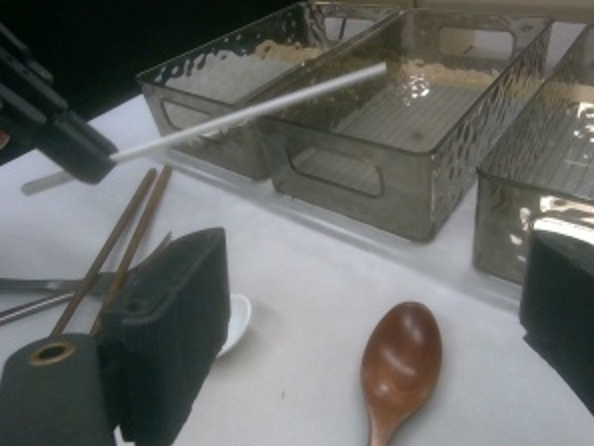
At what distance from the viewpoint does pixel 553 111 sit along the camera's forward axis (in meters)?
0.33

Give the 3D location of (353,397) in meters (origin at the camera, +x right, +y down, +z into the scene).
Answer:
(0.030, 0.093, 0.230)

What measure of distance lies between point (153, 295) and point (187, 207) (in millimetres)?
329

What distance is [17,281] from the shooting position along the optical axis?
1.150 feet

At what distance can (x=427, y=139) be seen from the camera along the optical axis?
1.317 ft

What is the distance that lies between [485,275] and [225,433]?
182 mm

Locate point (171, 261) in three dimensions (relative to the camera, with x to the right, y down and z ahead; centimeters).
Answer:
(-2.3, 0.7, 8.3)

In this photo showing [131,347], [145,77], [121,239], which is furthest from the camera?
[145,77]

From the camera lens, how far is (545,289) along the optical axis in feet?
0.27

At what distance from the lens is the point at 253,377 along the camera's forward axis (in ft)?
0.83

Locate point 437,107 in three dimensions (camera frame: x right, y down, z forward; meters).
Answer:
(0.146, -0.121, 0.442)

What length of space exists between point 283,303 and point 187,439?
0.315 ft

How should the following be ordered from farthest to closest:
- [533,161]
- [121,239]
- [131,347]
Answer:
[121,239]
[533,161]
[131,347]

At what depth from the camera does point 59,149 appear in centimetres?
27.1

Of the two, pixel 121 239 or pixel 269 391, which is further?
pixel 121 239

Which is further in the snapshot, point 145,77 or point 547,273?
point 145,77

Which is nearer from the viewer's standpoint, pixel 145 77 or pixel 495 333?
pixel 495 333

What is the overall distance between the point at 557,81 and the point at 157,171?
0.37 meters

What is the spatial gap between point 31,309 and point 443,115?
0.39 meters

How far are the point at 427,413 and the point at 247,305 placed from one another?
119 millimetres

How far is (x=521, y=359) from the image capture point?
0.23m

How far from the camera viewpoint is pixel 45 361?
64 mm

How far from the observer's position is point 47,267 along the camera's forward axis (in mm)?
366
